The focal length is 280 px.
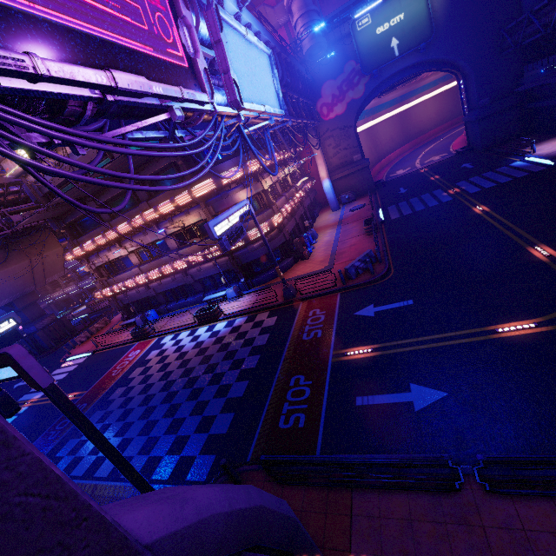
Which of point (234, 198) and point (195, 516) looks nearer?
point (195, 516)

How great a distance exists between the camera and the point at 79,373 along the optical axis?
24.4 meters

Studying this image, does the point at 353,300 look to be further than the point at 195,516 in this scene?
Yes

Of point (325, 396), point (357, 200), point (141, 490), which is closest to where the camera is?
point (141, 490)

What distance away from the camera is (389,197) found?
32406 mm

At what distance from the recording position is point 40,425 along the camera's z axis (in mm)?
18875

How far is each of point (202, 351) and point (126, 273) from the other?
14.6m

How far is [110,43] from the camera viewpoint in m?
5.18

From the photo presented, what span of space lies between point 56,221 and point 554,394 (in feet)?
116

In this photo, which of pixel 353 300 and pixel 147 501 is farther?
pixel 353 300

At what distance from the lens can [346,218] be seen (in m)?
31.6

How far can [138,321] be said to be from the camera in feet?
92.4

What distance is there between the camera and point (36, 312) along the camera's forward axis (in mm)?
36531

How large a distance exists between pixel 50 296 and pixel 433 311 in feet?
240

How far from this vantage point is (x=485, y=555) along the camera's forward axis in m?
5.46

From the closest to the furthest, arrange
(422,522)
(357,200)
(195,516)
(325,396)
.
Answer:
(195,516)
(422,522)
(325,396)
(357,200)

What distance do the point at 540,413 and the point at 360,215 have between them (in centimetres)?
2504

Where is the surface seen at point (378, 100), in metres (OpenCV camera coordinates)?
(16.89, -29.90, 46.78)

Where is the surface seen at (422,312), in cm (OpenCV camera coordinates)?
(661, 157, 1270)

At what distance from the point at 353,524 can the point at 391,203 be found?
29.0 metres

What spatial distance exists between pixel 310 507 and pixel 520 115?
42276 mm

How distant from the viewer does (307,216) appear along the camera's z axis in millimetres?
35375

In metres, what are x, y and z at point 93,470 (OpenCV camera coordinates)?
(-8.42, 8.78, 12.68)
